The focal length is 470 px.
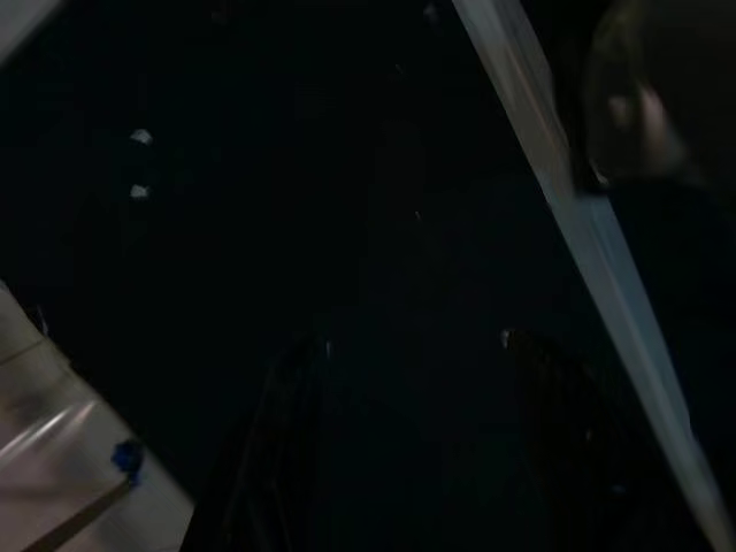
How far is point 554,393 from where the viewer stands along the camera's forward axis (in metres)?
0.085

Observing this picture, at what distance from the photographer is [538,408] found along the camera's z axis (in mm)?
90

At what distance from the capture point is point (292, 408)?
0.260 feet

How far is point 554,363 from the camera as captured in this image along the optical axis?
0.287 feet

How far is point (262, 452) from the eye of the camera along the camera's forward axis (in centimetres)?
7.1
